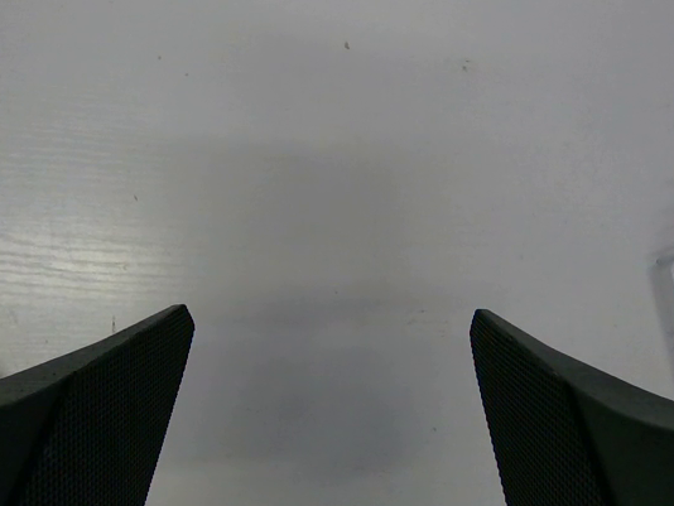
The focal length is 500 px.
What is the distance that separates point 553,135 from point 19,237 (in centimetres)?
32.3

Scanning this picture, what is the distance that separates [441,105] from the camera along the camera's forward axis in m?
0.309

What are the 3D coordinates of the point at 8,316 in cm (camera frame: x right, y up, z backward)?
(-15.4, -3.0, -23.1)

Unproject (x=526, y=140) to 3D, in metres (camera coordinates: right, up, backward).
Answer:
(0.127, 0.075, -0.326)

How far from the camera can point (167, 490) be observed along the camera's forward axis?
245mm

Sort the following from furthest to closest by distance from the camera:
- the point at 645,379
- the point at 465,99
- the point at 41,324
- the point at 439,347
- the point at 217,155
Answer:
the point at 645,379, the point at 465,99, the point at 439,347, the point at 217,155, the point at 41,324

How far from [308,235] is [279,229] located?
0.65 inches

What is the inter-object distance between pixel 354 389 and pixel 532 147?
0.197m

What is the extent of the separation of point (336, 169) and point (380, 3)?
0.362 ft

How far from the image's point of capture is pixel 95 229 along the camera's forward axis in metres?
0.246

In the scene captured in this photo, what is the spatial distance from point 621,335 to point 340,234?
0.704ft

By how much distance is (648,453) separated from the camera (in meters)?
0.060

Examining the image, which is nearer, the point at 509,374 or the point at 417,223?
the point at 509,374

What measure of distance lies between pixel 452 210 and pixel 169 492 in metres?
0.222

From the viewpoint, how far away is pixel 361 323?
0.282 metres

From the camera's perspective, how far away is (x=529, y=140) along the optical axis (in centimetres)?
32.7

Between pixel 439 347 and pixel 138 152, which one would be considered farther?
pixel 439 347

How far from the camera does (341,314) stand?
0.915 feet

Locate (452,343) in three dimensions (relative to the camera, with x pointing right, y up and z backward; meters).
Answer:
(0.070, -0.055, -0.298)

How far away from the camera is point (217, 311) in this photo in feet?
0.851

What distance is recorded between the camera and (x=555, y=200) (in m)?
0.329

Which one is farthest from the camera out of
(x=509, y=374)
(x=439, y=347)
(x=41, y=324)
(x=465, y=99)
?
(x=465, y=99)

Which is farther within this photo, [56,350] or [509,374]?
[56,350]
